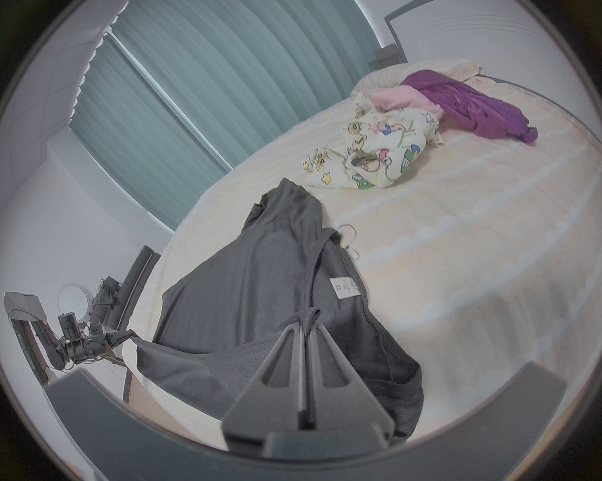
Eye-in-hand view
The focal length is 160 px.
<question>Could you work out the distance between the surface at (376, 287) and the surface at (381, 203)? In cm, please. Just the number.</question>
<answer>11.8</answer>
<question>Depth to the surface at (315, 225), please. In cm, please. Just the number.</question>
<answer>21.9</answer>
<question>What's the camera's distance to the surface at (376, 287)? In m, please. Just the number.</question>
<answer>0.153</answer>
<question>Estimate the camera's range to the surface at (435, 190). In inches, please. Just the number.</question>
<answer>6.8</answer>
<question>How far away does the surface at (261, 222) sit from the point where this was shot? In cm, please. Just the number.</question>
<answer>33.6</answer>
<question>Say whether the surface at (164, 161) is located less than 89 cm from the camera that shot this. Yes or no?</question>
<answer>No</answer>
